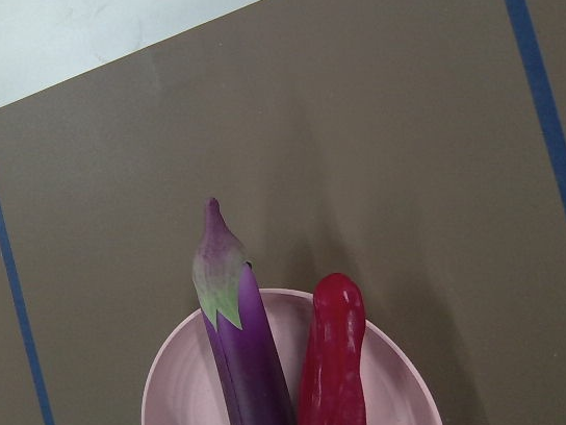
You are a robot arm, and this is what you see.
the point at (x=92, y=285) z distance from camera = 37.4cm
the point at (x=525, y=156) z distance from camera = 28.4cm
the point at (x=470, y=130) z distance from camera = 29.1cm
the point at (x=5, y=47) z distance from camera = 49.6cm
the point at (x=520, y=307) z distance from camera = 29.0cm
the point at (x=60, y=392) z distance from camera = 38.9cm
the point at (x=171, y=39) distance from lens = 33.9cm
